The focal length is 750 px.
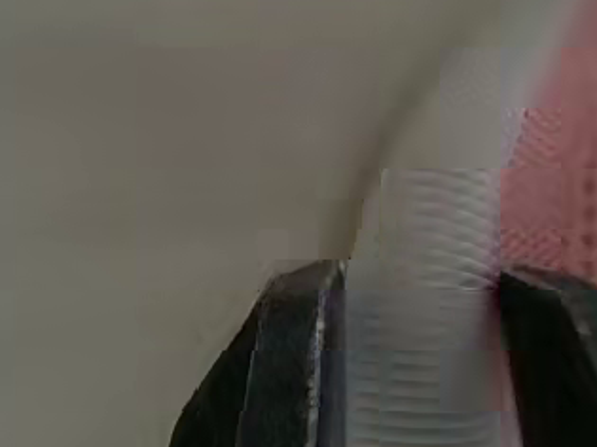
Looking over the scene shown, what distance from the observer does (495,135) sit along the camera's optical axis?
104 mm

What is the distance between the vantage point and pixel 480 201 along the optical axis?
0.329 ft

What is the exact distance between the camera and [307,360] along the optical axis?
75mm

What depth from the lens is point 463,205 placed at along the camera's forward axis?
0.10 meters

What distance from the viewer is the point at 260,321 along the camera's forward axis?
0.276 feet

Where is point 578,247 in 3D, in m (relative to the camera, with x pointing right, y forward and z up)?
(0.044, 0.113, -0.004)

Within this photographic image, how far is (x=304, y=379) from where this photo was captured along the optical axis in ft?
0.24

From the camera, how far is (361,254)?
103mm

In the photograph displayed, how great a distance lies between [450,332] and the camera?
0.10m

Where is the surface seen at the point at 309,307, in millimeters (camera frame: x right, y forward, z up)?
(1, 85, -10)

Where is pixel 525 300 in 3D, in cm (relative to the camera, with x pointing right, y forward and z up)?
(2.8, 9.0, -0.9)

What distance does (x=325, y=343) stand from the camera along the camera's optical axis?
78 millimetres
